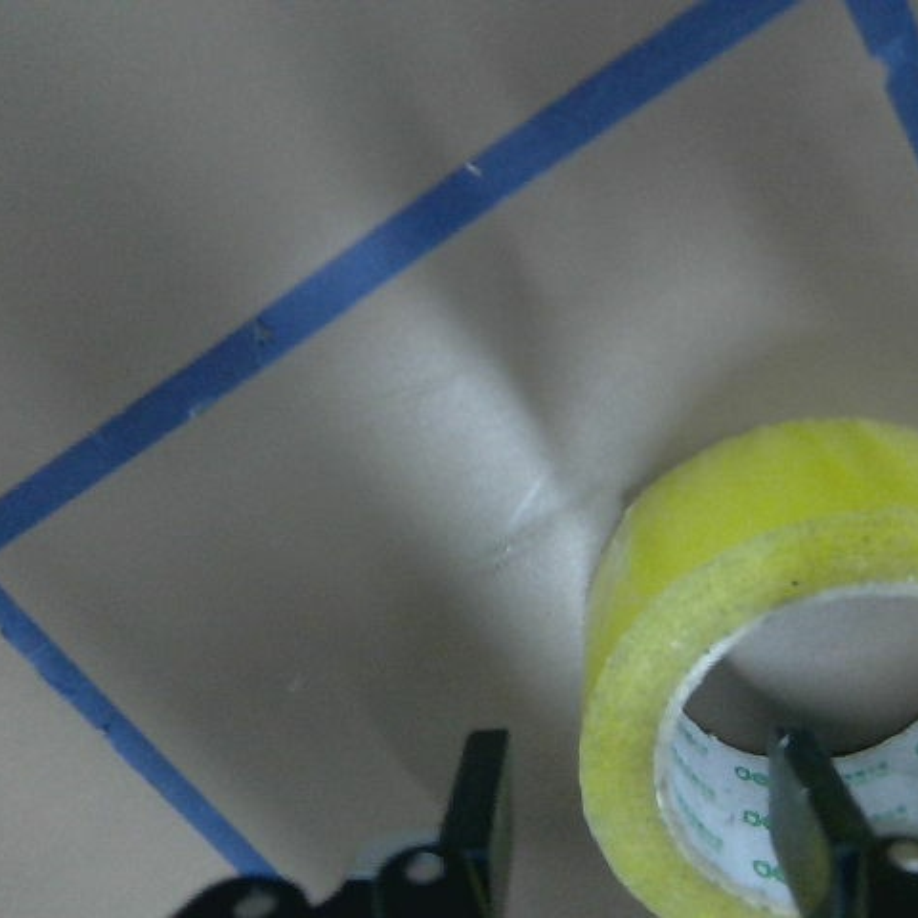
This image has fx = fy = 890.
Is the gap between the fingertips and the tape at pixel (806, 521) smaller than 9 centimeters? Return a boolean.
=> True
